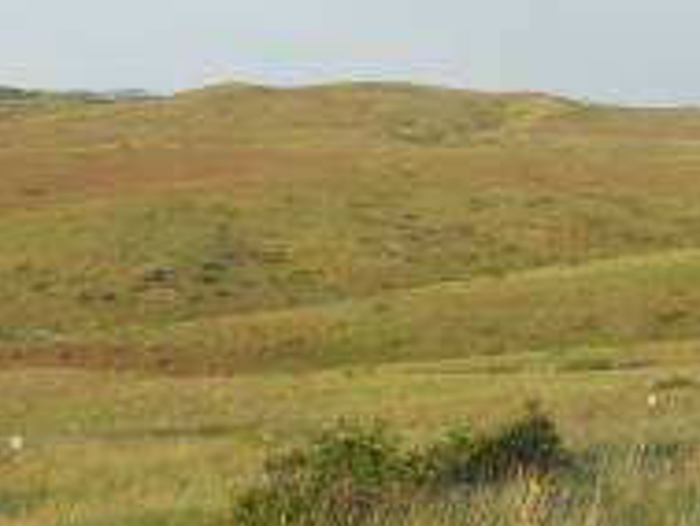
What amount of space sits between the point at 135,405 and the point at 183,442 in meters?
10.7

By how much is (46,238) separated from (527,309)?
2527cm

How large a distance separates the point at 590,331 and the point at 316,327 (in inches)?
333

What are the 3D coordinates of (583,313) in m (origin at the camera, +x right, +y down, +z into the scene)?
(7.45, 1.60, 57.24)

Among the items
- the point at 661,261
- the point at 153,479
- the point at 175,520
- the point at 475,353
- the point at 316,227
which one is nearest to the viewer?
the point at 175,520

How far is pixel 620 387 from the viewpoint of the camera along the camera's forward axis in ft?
106

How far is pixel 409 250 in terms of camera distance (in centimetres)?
7687

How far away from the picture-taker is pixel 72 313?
65047 millimetres

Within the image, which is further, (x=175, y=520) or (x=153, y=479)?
(x=153, y=479)

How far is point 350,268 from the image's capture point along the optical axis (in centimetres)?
7314

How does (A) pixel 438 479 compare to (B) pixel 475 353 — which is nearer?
(A) pixel 438 479

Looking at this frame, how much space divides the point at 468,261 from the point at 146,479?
60434mm

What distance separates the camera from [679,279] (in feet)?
201

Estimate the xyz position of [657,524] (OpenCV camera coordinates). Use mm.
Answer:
(1382, 1174, 8072)

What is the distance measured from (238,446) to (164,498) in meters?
10.9

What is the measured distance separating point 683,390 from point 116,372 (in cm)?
1749

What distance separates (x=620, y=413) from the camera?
2822cm

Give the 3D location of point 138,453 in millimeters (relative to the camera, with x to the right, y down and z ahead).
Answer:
(-2565, 2317, 21807)

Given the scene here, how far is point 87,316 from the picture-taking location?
64485mm

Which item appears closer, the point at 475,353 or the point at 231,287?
the point at 475,353

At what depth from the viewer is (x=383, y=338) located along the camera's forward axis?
177 feet

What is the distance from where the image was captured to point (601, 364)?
41.4m

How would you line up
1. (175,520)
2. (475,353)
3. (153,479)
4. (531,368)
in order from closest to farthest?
(175,520), (153,479), (531,368), (475,353)
